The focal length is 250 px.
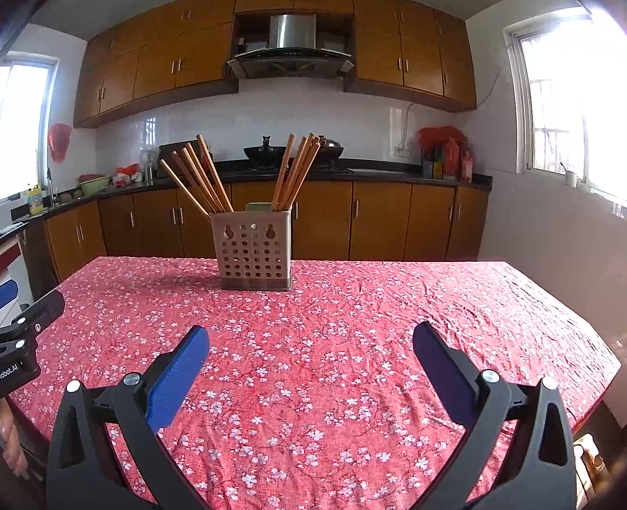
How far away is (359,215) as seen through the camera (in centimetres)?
159.6

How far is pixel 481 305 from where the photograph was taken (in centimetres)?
38.9

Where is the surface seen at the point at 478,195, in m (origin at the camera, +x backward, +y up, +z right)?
(-1.601, 0.472, 1.311)

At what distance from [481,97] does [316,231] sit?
188.7cm

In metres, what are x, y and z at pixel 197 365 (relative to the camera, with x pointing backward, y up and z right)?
(-0.095, -0.050, -0.053)

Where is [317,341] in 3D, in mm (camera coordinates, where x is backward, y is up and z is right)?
(-317, -116, 5)

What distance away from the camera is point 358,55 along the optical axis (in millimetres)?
1347

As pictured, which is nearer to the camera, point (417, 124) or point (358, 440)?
point (358, 440)

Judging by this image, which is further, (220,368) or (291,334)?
(291,334)

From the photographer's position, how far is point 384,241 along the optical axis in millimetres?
1683

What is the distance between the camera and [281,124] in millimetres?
1843

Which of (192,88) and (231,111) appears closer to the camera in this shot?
(192,88)

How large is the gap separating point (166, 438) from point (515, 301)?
629 mm

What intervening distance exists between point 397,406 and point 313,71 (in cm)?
213.5

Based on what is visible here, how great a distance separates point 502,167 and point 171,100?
2.776 meters

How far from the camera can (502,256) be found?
1.504m

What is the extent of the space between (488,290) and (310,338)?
1.340ft

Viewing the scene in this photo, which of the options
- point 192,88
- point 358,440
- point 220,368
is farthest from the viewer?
point 192,88

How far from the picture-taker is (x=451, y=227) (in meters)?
1.680

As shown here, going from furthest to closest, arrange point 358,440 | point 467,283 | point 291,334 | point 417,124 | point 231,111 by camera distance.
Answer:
point 417,124, point 231,111, point 467,283, point 291,334, point 358,440

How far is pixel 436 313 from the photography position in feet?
1.215

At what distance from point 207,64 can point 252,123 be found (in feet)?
2.223

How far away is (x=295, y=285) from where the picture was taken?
0.463m
